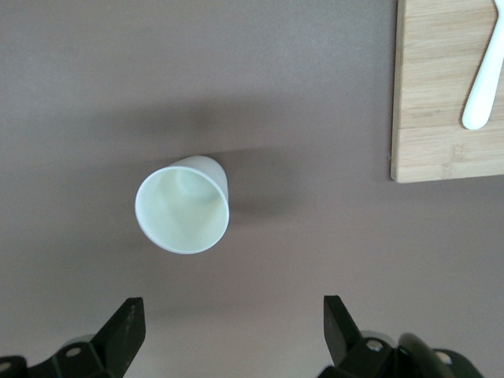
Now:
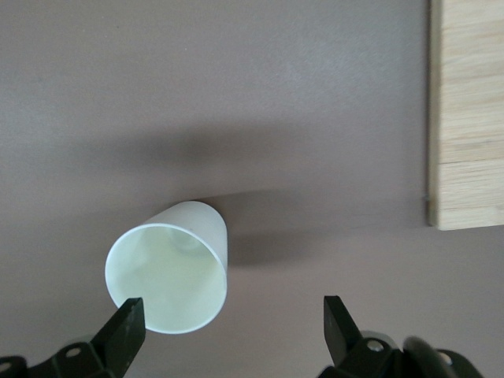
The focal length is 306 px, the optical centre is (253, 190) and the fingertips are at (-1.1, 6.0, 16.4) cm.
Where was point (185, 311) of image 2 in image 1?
[194, 238]
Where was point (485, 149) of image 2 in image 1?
[435, 117]
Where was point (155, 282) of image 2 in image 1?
[172, 218]
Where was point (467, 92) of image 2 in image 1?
[422, 70]
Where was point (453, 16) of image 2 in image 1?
[414, 7]
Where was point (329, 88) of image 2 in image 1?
[314, 63]
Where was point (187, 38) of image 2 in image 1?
[197, 17]
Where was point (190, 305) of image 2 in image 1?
[198, 235]
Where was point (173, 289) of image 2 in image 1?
[184, 224]
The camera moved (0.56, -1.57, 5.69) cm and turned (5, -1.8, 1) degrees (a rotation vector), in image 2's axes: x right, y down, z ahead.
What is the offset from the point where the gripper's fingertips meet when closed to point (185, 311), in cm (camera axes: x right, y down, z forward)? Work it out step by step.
Match in image 1: (194, 238)
Lens distortion: small
With the camera's turn undone = (194, 238) rotated by (-5, 1.8, -1) degrees = (204, 266)
Parallax in y = 266 - 311 = -45 px
Pixels from centre = 266 - 190 = 76 px
Depth = (focal length · move down - pixels from centre · move ahead) / parallax = (306 · (-1.57) - 76 · 5.69) / (-45) = (-480.42 - 432.44) / (-45) = -912.86 / (-45) = 20.3 cm
Right of the camera = (x - centre x) · depth / focal length = (185 - 253) · 20.3 / 306 = -4.5 cm
Down from the camera = (y - centre y) · depth / focal length = (311 - 190) · 20.3 / 306 = 8.0 cm
Offset = (right, down, depth) - fingertips = (-4.5, 8.0, 20.3) - (-1.1, 6.0, 16.4) = (-3.4, 2.0, 3.9) cm
Between the fingers? no
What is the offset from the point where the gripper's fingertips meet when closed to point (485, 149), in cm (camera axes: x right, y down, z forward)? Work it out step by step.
Match in image 1: (435, 117)
Lens distortion: small
With the camera's turn undone = (435, 117) rotated by (-5, 1.8, -1) degrees = (444, 140)
Parallax in x = 444 - 485 = -41 px
Pixels from centre = 444 - 253 = 191 px
Depth = (focal length · move right - pixels from centre · move ahead) / parallax = (306 · 0.56 - 191 · 5.69) / (-41) = (171.36 - 1086.79) / (-41) = -915.43 / (-41) = 22.3 cm
Right of the camera ≈ 17.1 cm
Down from the camera ≈ -3.1 cm
Offset = (right, down, depth) - fingertips = (17.1, -3.1, 22.3) - (-1.1, 6.0, 16.4) = (18.2, -9.1, 5.9) cm
Between the fingers? no
